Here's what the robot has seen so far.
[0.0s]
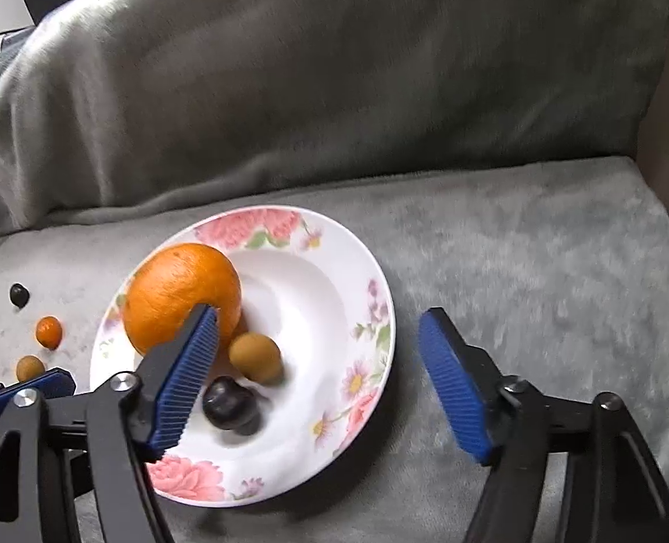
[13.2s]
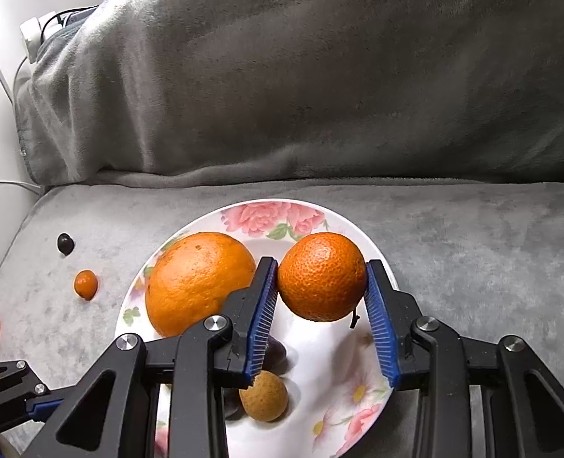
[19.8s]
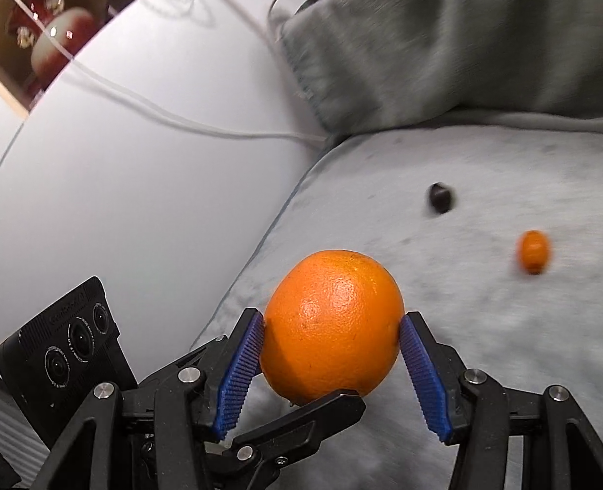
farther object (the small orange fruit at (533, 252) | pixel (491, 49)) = pixel (491, 49)
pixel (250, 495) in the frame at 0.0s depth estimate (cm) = 12.3
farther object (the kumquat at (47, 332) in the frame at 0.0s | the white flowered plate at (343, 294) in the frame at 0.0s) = kumquat
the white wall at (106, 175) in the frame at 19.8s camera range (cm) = 31.6
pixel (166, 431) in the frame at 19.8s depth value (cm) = 5.5
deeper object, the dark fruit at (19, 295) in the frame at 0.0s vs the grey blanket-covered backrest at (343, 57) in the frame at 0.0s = dark fruit
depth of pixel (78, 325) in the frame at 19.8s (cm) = 11.6
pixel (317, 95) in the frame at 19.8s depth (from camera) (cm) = 36.4
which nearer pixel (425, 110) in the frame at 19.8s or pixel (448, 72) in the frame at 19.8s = pixel (448, 72) in the frame at 19.8s
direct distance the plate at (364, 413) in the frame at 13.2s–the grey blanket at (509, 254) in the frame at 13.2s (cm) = 13.2
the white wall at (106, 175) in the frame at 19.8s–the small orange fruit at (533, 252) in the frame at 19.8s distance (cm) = 43.5
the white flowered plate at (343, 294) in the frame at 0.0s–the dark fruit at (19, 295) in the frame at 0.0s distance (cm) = 33.6
